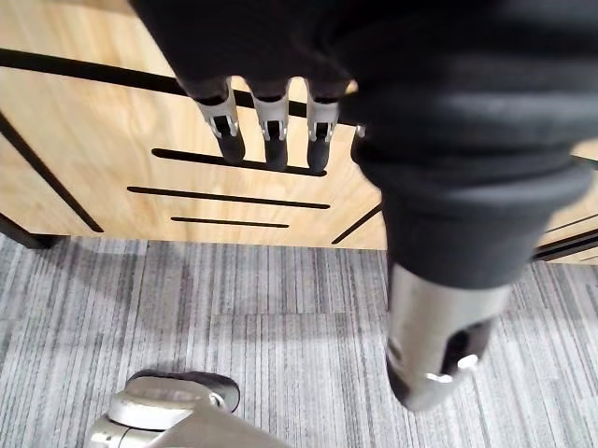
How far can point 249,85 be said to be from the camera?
0.362 feet

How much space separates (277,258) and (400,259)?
0.602m

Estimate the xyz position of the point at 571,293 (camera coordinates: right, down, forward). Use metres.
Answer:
(0.868, 0.200, 0.923)

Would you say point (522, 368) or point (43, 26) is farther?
point (522, 368)

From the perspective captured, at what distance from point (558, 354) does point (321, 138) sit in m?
1.063

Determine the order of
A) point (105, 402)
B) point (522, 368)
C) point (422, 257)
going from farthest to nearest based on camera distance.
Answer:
1. point (522, 368)
2. point (105, 402)
3. point (422, 257)

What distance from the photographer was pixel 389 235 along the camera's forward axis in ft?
0.244

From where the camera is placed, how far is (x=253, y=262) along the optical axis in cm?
64.5

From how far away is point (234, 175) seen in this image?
0.331 meters

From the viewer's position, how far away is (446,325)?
72 mm

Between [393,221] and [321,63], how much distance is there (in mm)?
46

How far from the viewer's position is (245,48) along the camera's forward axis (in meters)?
0.071

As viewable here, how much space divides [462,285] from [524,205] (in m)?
0.021

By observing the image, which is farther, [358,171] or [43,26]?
[358,171]

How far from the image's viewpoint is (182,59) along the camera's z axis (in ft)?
0.257

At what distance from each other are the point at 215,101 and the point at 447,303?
0.372 ft

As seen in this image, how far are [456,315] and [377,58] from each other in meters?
0.060

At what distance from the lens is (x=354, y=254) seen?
0.730 m

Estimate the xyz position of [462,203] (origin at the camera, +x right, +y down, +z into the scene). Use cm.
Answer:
(3.0, -0.6, 5.5)

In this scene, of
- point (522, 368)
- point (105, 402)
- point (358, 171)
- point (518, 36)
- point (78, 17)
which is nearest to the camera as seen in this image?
point (518, 36)

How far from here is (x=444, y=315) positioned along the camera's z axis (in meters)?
0.071

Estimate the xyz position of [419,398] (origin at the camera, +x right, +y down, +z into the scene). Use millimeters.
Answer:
(37, 54, 92)

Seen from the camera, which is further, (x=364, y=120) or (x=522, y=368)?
(x=522, y=368)
